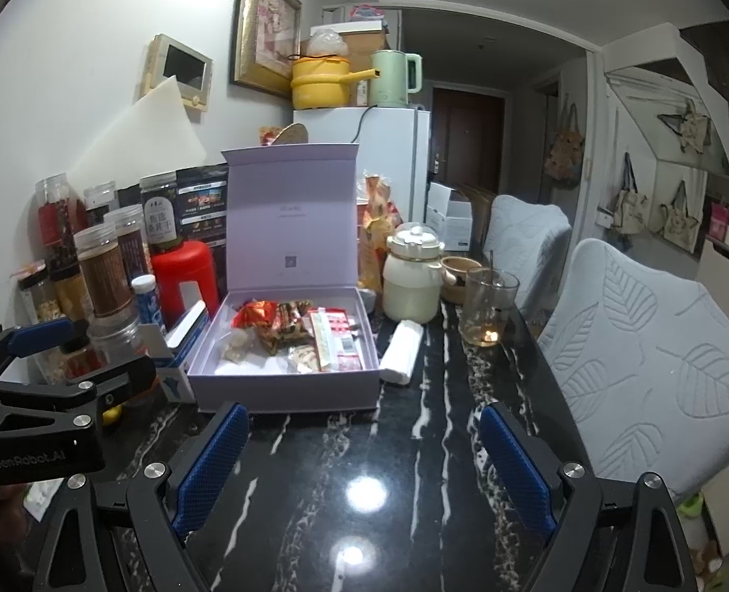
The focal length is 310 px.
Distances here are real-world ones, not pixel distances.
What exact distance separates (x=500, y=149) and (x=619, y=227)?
7.699 ft

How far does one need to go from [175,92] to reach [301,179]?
39.0cm

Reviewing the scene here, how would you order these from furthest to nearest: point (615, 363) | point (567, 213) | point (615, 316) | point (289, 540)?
point (567, 213) → point (615, 316) → point (615, 363) → point (289, 540)

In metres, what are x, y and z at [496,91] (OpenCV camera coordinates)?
(1.597, -2.526, 3.008)

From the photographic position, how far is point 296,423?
32.7cm

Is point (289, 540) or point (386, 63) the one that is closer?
point (289, 540)

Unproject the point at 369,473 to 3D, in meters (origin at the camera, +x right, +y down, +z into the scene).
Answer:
(0.005, 0.172, 0.272)

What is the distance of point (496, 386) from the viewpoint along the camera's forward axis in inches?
15.33

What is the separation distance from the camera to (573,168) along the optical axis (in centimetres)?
166.5

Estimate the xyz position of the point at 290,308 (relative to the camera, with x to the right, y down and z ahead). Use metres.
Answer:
(-0.107, 0.018, 0.450)

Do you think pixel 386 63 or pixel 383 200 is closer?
pixel 383 200

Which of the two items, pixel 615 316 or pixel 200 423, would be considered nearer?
pixel 200 423

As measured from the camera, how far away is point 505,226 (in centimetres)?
85.7

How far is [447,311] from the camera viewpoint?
1.903ft

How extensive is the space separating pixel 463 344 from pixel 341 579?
385 millimetres

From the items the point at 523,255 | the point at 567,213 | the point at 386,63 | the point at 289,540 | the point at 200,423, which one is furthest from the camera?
the point at 567,213

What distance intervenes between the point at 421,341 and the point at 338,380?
198 mm

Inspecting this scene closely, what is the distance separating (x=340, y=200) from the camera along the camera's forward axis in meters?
0.51

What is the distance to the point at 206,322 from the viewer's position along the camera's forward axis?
0.39 meters

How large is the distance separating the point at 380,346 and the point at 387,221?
0.672 feet

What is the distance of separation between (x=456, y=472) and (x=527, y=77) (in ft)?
11.11

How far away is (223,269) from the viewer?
0.51m

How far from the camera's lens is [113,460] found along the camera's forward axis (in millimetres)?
233
